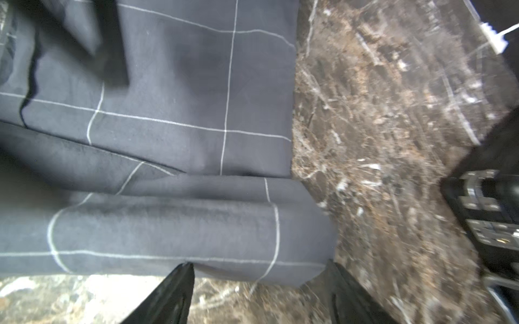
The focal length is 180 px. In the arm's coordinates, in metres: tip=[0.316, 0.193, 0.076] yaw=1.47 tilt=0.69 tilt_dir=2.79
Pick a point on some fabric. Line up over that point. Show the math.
Fabric: at (177, 146)
Spot straight below the gripper: (252, 258)
Error right in the picture ≈ -0.054 m
Error up in the picture ≈ 0.070 m
Picture right, in the arm's axes = (cos(yaw), sin(yaw)) = (cos(1.47), sin(1.47)) = (0.101, 0.995)
Picture up, in the arm's axes = (-sin(yaw), cos(yaw)) = (-0.995, 0.101)
Move = error right * picture right + error up * picture up = -0.054 * (0.101, 0.995) + 0.070 * (-0.995, 0.101) = (-0.075, -0.047) m
New position = tip + move = (0.316, 0.193) + (-0.075, -0.047) = (0.241, 0.146) m
Length of the move = sqrt((-0.075)^2 + (-0.047)^2) = 0.089 m
Already lined up (within 0.02 m)? 0.089 >= 0.02, so no
